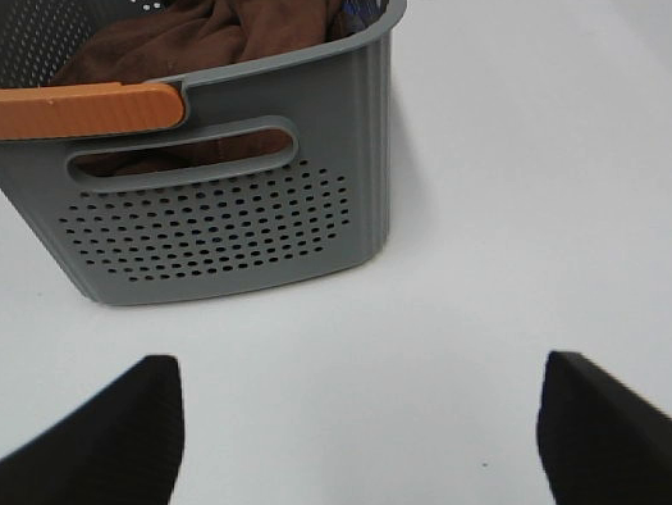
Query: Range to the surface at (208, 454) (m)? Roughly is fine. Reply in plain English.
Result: It's about 0.39 m away.
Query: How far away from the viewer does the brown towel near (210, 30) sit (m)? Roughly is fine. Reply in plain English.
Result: It's 0.49 m away.
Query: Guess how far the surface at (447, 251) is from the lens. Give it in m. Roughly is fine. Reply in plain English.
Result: 0.46 m or so.
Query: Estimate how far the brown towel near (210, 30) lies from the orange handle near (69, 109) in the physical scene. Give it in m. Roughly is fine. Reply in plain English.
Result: About 0.22 m apart.
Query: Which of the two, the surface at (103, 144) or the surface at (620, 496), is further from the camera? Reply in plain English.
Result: Looks like the surface at (103, 144).
